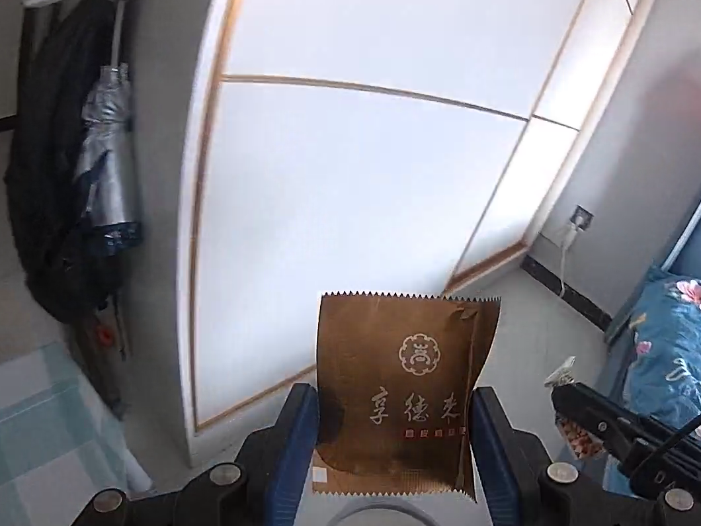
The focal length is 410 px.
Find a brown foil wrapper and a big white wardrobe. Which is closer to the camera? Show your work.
Brown foil wrapper: at (401, 395), depth ≈ 11.9 cm
Big white wardrobe: at (391, 43), depth ≈ 41.4 cm
Compare the depths: 11.9 < 41.4
Closer: brown foil wrapper
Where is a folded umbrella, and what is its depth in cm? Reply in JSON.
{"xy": [109, 163], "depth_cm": 35.8}
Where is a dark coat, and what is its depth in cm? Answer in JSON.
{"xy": [54, 190], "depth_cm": 35.9}
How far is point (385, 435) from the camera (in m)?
0.115
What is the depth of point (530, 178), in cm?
120.2
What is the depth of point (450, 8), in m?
0.435
